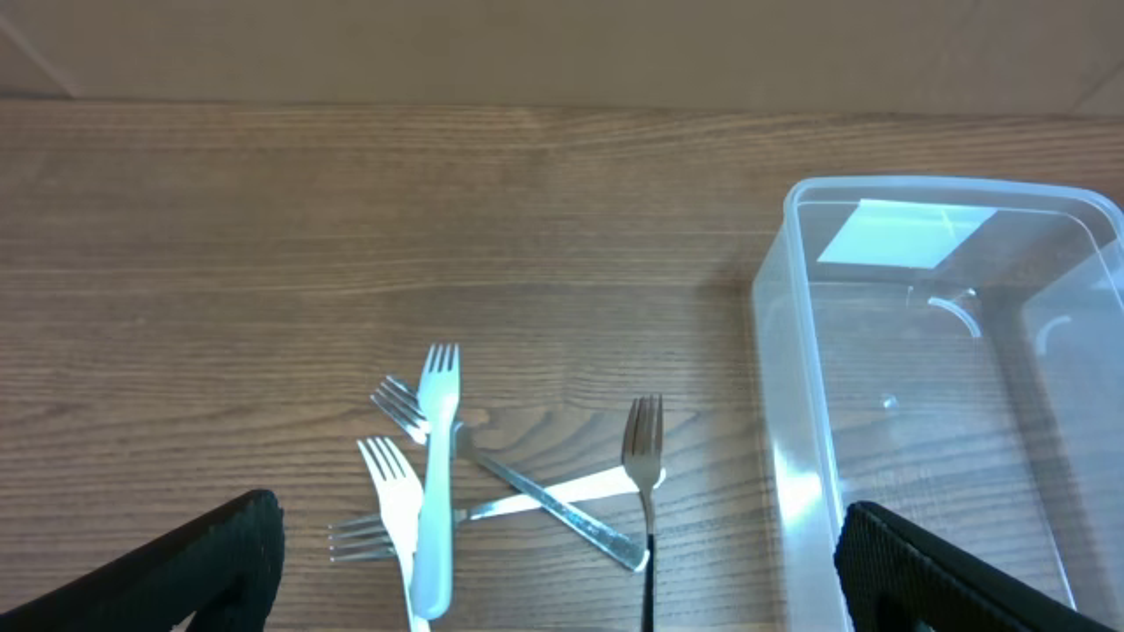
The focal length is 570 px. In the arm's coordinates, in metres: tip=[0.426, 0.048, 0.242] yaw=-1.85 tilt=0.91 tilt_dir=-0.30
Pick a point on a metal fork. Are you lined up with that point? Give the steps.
Metal fork: pixel (641, 448)
Where the gripper would land if it went straight down: (549, 570)
Error right in the picture ≈ 0.056 m
Error up in the picture ≈ 0.070 m
Picture right, in the arm's axes = (cos(yaw), sin(yaw)) = (cos(-1.85), sin(-1.85)) = (-0.276, -0.961)
Picture up, in the arm's axes = (-sin(yaw), cos(yaw)) = (0.961, -0.276)
Move = error right × picture right + error up × picture up = 0.056 × (-0.276, -0.961) + 0.070 × (0.961, -0.276) = (0.052, -0.073) m
Goal = tip + move = (0.426, 0.048) + (0.052, -0.073) = (0.478, -0.025) m
Length of the move = √(0.052² + (-0.073)²) = 0.090 m
Lined up (within 0.02 m)? 0.090 ≥ 0.02, so no
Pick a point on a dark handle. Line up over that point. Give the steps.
Dark handle: pixel (650, 573)
Where the gripper would land if it went straight down: (549, 570)
Error right in the picture ≈ 0.058 m
Error up in the picture ≈ -0.001 m
Picture right, in the arm's axes = (cos(yaw), sin(yaw)) = (cos(-1.85), sin(-1.85)) = (-0.276, -0.961)
Picture up, in the arm's axes = (-sin(yaw), cos(yaw)) = (0.961, -0.276)
Move = error right × picture right + error up × picture up = 0.058 × (-0.276, -0.961) + (-0.001) × (0.961, -0.276) = (-0.017, -0.055) m
Goal = tip + move = (0.426, 0.048) + (-0.017, -0.055) = (0.409, -0.007) m
Length of the move = √((-0.017)² + (-0.055)²) = 0.058 m
Already lined up (within 0.02 m)? 0.058 ≥ 0.02, so no
